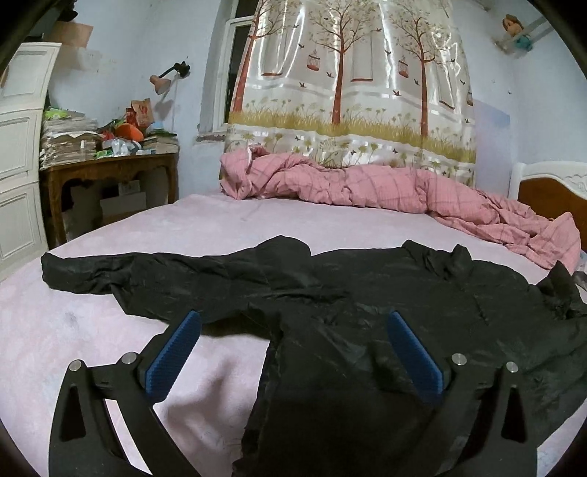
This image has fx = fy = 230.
Operator: How far is pixel <279, 216> from where the picture was taken? Give it in millimetres.
Robot: 669 mm.
Operator: How far from pixel <237, 117> is pixel <393, 135>? Give it in millimetres.
Robot: 838 mm.
Operator: What is the direct line distance between pixel <228, 135> and pixel <452, 171>? Give it in millimetres.
Robot: 1313 mm.
Operator: Depth of pixel <141, 111> from the viewer? Give it in millimetres.
Robot: 1081 mm.
Operator: Which is nearest the camera out of pixel <260, 389> and pixel <393, 135>?
Robot: Pixel <260, 389>.
Operator: Pixel <228, 135> closer than 500 mm to the lens? True or false?
Robot: False.
Operator: How far apart are pixel <260, 389> and pixel <279, 216> in real space, point to point? Give it in millimetres.
Robot: 555 mm.
